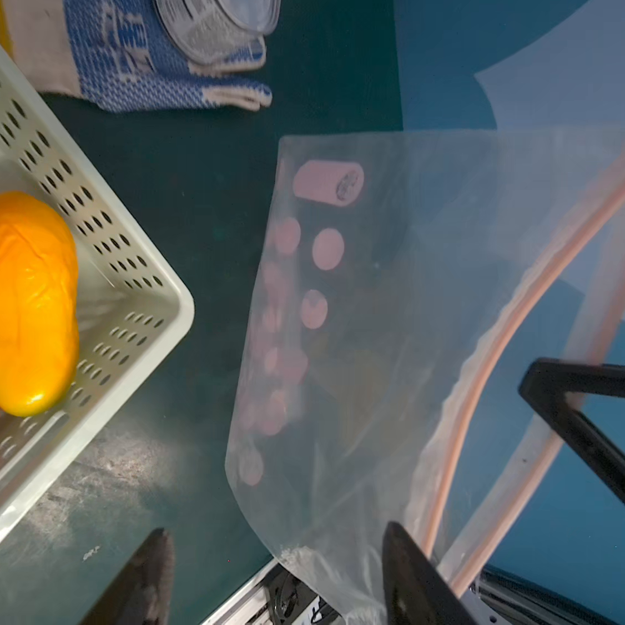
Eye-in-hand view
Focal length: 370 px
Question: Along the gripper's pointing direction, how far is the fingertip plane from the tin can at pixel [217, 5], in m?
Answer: Around 0.24 m forward.

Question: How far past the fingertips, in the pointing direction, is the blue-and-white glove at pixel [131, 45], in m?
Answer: Approximately 0.25 m.

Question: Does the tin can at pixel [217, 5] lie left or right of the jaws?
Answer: My answer: left.

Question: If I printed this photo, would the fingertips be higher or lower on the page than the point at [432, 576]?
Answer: The fingertips are higher in the photo.

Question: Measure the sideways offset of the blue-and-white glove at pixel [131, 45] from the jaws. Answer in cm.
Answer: I'd say 10 cm to the left.

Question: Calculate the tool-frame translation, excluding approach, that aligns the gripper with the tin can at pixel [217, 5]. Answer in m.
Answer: You'd move 0.04 m to the left and 0.15 m up.

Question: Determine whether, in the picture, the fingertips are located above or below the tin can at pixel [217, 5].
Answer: In the picture, the fingertips are below the tin can at pixel [217, 5].

